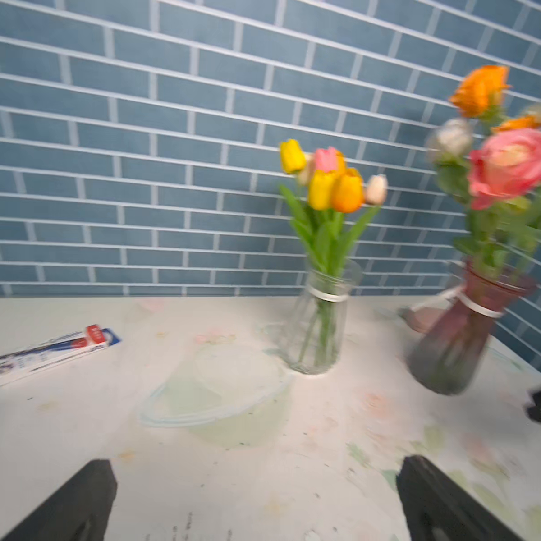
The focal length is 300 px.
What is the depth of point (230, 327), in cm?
59.0
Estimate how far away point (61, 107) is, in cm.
45.2
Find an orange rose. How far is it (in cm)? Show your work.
Pixel: (479, 91)
Endpoints: (472, 71), (491, 105)
Apparent size = sqrt((491 - 472)^2 + (105 - 71)^2) = 39 px
Actual size ≈ 5.7 cm
Depth = focal length * actual size / apparent size = 300 * 5.7 / 39 = 43.8 cm
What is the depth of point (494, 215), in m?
0.387
